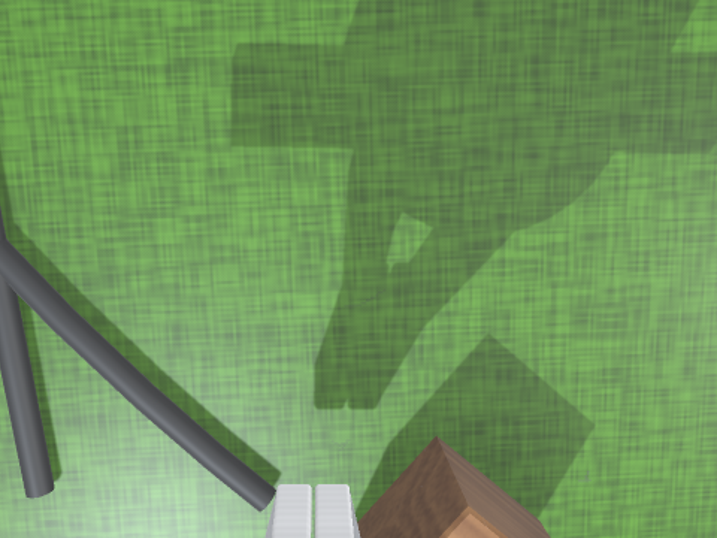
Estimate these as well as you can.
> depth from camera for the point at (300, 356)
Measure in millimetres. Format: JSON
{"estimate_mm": 166}
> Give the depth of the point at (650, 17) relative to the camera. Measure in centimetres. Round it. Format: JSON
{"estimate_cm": 16}
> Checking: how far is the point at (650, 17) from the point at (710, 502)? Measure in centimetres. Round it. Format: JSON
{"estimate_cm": 13}
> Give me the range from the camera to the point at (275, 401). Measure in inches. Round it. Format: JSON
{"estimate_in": 7}
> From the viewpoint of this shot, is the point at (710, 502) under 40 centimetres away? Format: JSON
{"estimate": true}
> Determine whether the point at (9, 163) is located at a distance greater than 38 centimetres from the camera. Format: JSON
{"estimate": false}
